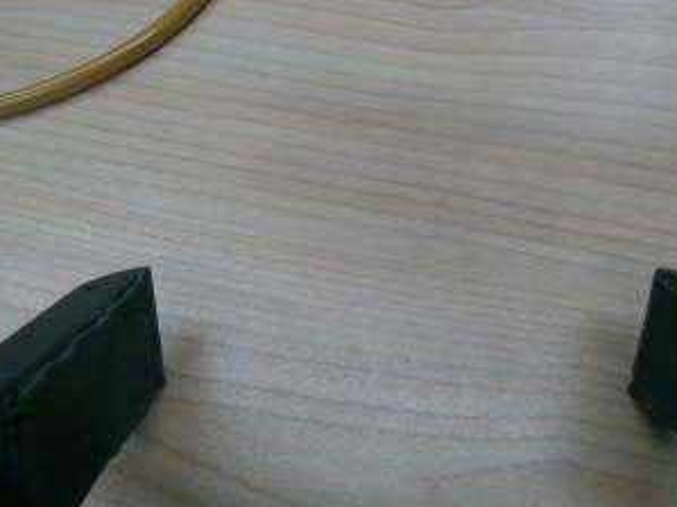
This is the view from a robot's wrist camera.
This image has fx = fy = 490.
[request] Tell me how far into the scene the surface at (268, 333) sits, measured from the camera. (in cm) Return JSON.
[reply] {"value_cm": 10.9}
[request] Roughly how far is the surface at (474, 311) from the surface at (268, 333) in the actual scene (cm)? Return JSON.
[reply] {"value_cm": 4.6}
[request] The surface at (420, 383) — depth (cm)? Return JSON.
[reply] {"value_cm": 10.5}
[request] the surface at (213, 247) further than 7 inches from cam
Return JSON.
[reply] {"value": false}
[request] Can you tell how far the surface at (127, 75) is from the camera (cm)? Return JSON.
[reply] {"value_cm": 14.1}
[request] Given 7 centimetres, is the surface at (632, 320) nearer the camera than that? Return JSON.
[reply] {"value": false}
